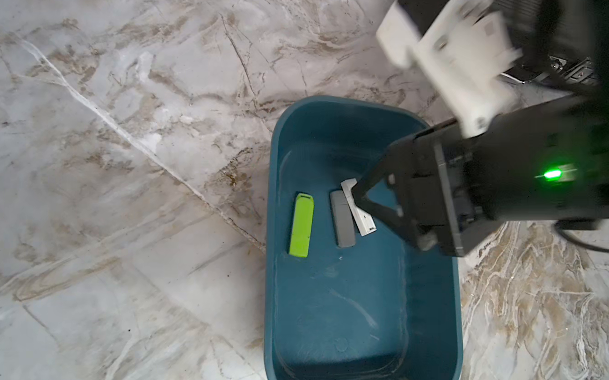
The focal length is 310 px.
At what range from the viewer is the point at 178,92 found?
30.5cm

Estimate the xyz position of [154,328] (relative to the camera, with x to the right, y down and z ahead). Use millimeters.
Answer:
(-124, 109, 245)

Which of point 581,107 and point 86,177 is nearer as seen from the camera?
point 581,107

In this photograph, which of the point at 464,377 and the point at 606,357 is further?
the point at 606,357

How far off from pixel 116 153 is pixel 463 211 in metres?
0.28

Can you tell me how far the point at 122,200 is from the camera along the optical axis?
0.27 m

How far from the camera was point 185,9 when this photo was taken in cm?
33.0

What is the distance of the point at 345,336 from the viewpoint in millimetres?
276

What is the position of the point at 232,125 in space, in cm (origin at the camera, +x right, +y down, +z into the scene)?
(-7.1, -5.7, 30.9)

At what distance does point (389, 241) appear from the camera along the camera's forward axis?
0.31 metres

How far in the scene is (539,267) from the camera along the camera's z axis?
0.36m

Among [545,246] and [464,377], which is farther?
[545,246]

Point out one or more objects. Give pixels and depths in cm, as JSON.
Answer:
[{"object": "counter", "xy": [61, 179], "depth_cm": 25.9}]

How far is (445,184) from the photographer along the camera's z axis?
0.16 m

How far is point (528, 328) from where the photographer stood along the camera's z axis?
0.33 metres

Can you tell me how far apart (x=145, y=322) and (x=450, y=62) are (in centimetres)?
28.1

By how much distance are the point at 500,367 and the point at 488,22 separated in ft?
1.03
